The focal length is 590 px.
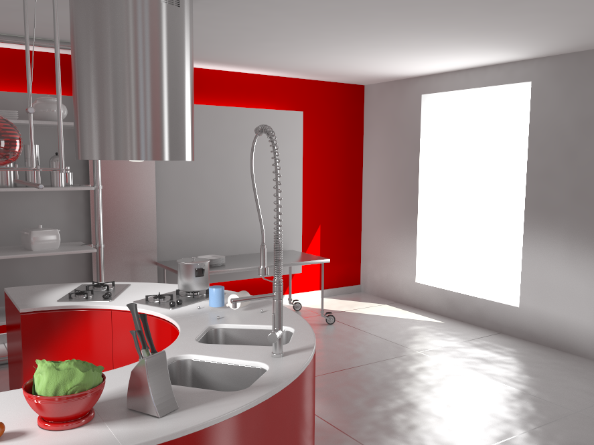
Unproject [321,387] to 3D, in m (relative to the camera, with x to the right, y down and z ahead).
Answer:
(0.18, 1.22, 4.35)

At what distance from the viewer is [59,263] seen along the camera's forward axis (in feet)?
17.5

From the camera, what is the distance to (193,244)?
599 cm

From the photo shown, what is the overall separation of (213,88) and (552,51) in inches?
130

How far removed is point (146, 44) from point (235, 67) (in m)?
3.18

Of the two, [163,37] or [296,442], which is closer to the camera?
[296,442]

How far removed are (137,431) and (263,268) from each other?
88 cm

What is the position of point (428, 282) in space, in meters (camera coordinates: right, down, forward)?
(1.50, 0.69, 6.71)

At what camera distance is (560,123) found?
202 inches

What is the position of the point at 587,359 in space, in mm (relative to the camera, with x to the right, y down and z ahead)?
(2483, 1173, 4981)

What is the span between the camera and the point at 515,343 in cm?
543

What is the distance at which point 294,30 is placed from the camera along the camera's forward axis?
4.35 meters

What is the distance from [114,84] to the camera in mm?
3031

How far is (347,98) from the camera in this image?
7.23m

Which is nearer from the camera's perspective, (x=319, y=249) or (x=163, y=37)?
(x=163, y=37)

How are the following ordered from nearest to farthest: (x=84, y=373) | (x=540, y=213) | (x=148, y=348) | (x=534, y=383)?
(x=84, y=373)
(x=148, y=348)
(x=534, y=383)
(x=540, y=213)

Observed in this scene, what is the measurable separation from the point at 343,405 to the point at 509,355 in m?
1.86

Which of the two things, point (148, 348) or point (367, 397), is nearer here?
point (148, 348)

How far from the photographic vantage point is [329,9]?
3723 millimetres

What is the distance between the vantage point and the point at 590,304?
16.3ft

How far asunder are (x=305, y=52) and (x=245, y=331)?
3132 mm

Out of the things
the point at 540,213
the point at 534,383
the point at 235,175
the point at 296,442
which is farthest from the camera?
the point at 235,175

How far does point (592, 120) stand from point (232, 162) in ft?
11.1
